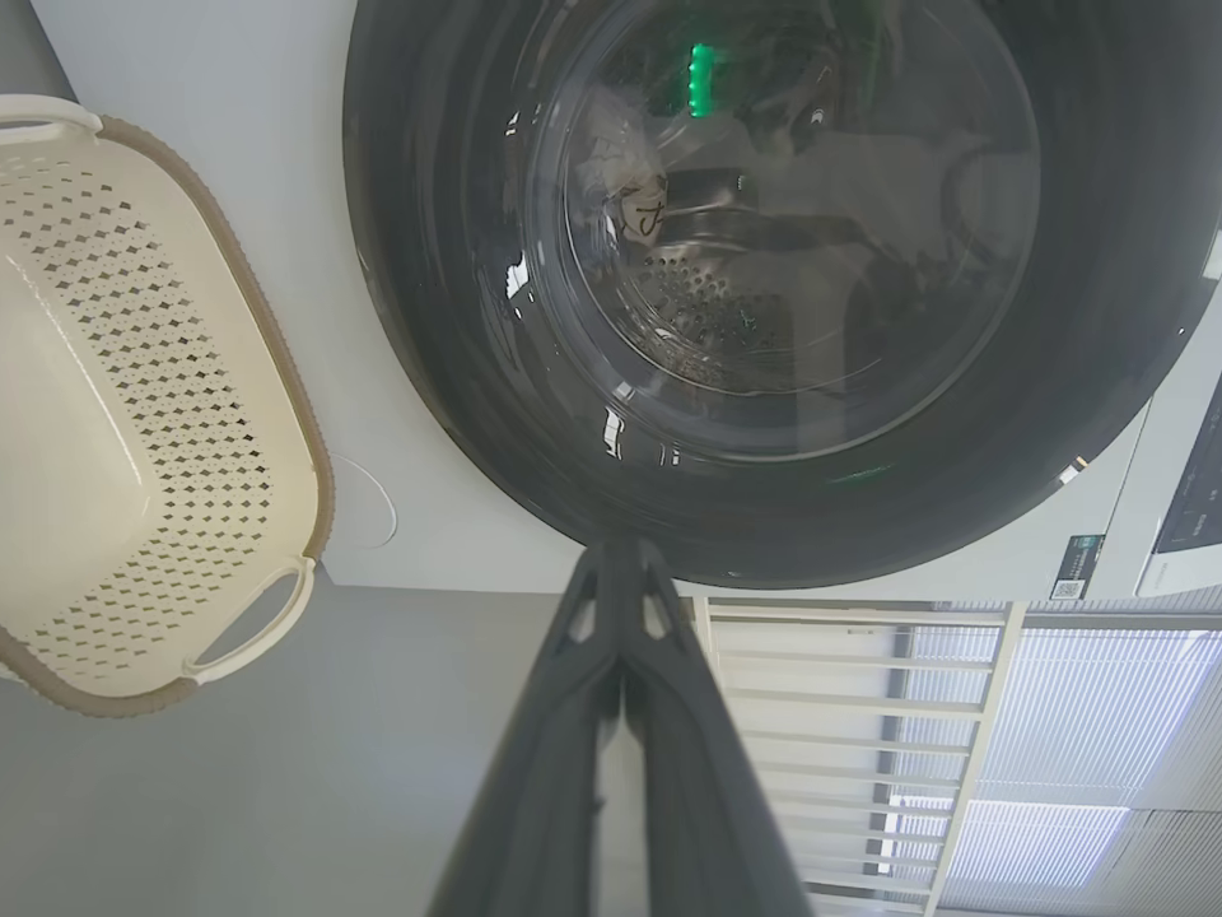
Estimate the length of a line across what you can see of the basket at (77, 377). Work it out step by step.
Physical span ≈ 30.0 cm
Opposite edges: (77, 106), (77, 710)
Span in the image = 710 - 106 = 604 px
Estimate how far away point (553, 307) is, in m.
0.423
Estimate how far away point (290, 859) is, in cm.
57.8
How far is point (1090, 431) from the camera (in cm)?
35.2
